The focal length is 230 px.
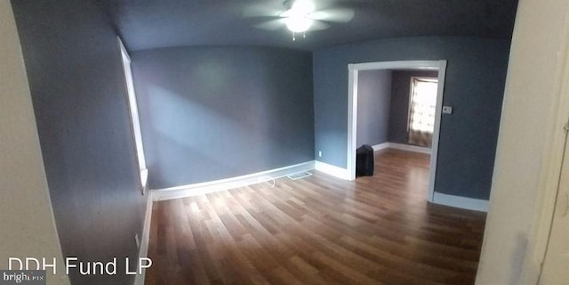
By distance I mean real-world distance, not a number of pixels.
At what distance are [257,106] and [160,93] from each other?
157 cm

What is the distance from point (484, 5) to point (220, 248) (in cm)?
337

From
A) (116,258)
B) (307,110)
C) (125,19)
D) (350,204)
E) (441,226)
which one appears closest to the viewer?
(116,258)

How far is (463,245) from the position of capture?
2.40 m

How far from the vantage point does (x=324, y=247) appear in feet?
7.98

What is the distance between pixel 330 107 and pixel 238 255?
3.14 m

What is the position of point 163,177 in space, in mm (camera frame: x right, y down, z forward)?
(-1969, 570, 3746)

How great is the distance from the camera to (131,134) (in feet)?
7.95

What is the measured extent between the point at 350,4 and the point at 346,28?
0.88m

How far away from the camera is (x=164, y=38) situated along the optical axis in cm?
296

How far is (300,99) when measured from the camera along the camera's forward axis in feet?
15.3

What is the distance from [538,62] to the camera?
0.45 metres

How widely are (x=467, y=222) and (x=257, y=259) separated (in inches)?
102

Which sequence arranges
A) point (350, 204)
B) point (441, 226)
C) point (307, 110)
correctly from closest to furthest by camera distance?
point (441, 226)
point (350, 204)
point (307, 110)

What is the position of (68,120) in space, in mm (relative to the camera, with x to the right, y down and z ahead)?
(-846, -85, 902)

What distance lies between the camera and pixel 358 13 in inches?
93.8

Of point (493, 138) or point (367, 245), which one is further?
point (493, 138)

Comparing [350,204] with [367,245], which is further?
[350,204]

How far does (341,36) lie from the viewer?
3.41 meters

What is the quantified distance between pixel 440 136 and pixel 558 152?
3333 mm

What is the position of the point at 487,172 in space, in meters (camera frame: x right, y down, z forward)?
(2.66, 0.39, 3.02)

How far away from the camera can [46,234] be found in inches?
19.9

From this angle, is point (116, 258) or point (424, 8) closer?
point (116, 258)
